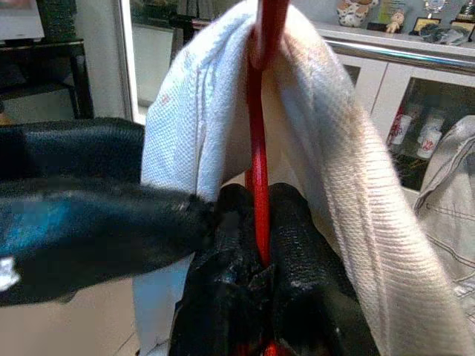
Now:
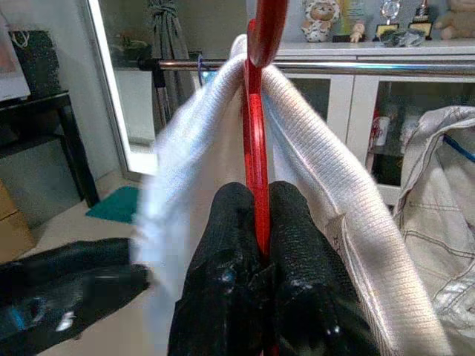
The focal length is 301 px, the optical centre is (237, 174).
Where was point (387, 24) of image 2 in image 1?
[428, 18]
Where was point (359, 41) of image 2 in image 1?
[395, 32]
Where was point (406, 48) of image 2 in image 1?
[446, 46]
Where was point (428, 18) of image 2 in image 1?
[473, 18]
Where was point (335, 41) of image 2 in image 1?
[369, 29]
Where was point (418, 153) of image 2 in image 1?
[449, 155]
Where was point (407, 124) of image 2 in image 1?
[428, 126]
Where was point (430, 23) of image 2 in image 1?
[473, 23]
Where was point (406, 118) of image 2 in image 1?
[428, 120]
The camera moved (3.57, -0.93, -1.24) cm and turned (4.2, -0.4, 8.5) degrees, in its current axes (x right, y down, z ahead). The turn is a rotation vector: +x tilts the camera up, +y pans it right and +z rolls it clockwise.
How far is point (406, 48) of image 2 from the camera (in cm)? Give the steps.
Same point in image 1: (446, 46)
Lens distortion: small
Corrected for the turn = (446, 46) rotated by (-4.2, 0.4, -8.5) degrees = (423, 42)
Disparity in x = 423 - 406 = 17 px
Pixels from centre = 423 - 237 = 186 px
Depth = (focal length × move right - pixels from centre × move ahead) / disparity = (301 × 3.57 - 186 × (-1.24)) / 17 = (1074.57 - (-230.64)) / 17 = 1305.21 / 17 = 76.8 cm
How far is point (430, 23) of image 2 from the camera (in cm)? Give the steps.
Same point in image 1: (473, 23)
Lens distortion: small
Corrected for the turn = (473, 23) rotated by (-4.2, 0.4, -8.5) degrees = (445, 17)
Disparity in x = 445 - 430 = 15 px
Pixels from centre = 445 - 237 = 208 px
Depth = (focal length × move right - pixels from centre × move ahead) / disparity = (301 × 3.57 - 208 × (-1.24)) / 15 = (1074.57 - (-257.92)) / 15 = 1332.49 / 15 = 88.8 cm
